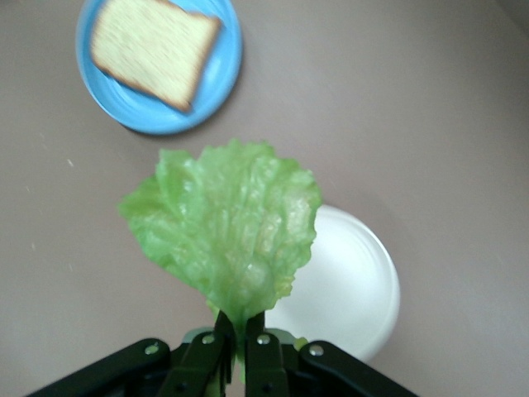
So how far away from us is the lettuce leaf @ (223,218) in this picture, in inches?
Roughly 5.5in.
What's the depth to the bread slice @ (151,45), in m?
Its depth is about 0.370m.
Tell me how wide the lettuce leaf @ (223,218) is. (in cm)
The lettuce leaf @ (223,218): about 8.0cm.
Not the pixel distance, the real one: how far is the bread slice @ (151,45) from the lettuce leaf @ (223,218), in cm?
roughly 32.0cm
